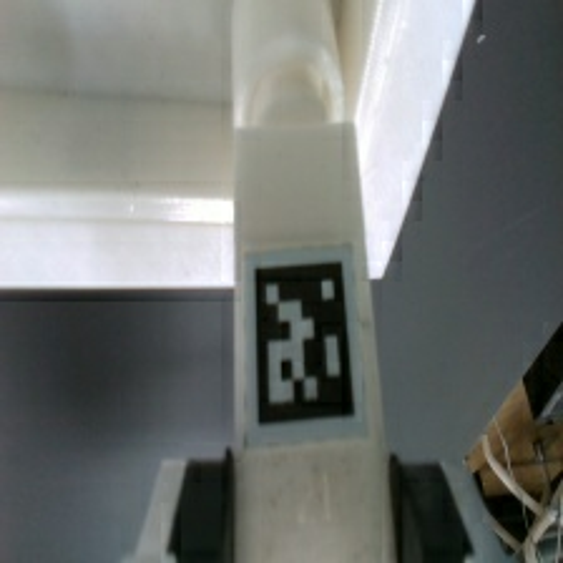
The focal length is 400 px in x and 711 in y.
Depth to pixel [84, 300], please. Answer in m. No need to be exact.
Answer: Roughly 0.19 m.
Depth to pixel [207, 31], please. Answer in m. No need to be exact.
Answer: Roughly 0.13 m.
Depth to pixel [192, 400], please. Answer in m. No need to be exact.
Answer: Roughly 0.25 m.
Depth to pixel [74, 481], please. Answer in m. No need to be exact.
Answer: Roughly 0.29 m.
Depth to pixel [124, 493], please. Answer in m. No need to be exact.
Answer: Roughly 0.31 m.
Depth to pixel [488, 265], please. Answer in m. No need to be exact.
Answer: Roughly 0.21 m.
